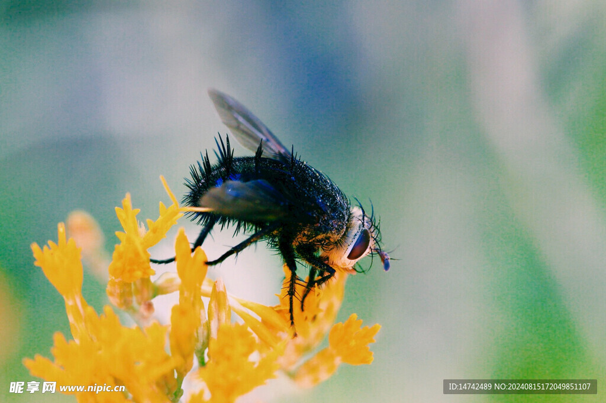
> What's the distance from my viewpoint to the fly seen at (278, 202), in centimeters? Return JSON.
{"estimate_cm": 4.4}
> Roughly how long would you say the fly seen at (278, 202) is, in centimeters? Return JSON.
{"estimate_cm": 1.3}
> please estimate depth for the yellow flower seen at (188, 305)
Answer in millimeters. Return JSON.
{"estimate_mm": 43}
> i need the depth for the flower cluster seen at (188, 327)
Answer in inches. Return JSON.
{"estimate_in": 1.7}
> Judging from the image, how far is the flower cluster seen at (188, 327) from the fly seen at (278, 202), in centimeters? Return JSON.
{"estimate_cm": 0.9}
